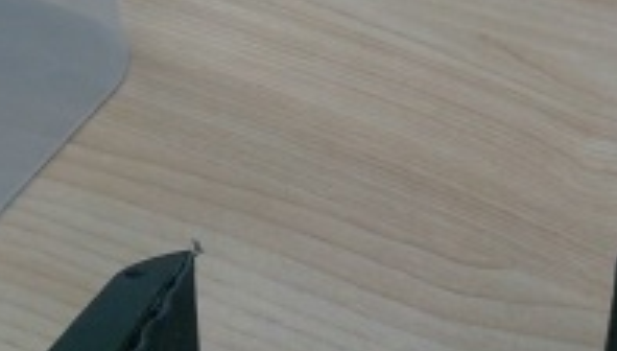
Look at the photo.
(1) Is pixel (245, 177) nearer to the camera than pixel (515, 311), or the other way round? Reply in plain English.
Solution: Weighing pixel (515, 311) against pixel (245, 177) for camera distance, the nearer is pixel (515, 311).
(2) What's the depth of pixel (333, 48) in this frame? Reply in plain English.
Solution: Pixel (333, 48) is at a depth of 9.7 inches.
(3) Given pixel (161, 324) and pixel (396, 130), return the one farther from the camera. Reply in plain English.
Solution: From the camera's viewpoint, the farther of pixel (161, 324) and pixel (396, 130) is pixel (396, 130).
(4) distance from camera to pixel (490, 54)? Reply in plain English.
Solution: Measured from the camera, pixel (490, 54) is 9.7 inches away.
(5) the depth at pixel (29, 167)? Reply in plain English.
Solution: The picture puts pixel (29, 167) at a depth of 8.1 inches.
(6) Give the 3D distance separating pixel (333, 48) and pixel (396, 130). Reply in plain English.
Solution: Measured point to point, pixel (333, 48) and pixel (396, 130) are 1.7 inches apart.
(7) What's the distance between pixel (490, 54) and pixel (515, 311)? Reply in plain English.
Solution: The distance of pixel (490, 54) from pixel (515, 311) is about 4.1 inches.
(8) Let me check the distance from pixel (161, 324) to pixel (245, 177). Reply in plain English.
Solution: distance from pixel (161, 324) to pixel (245, 177) is roughly 5.0 inches
